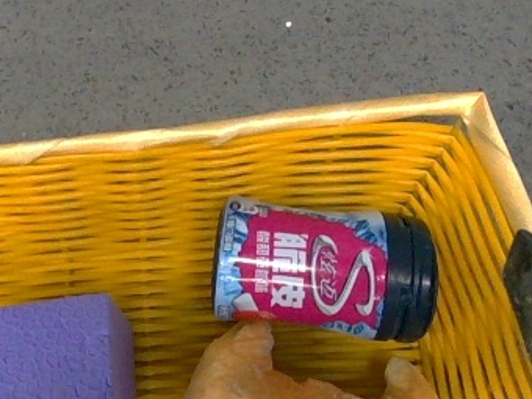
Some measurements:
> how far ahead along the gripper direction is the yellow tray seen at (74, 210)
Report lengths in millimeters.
That'd be 133 mm.
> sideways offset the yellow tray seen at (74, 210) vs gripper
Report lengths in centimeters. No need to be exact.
Approximately 5 cm to the left.
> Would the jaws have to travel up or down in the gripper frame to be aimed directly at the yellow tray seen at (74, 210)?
You'd move down.
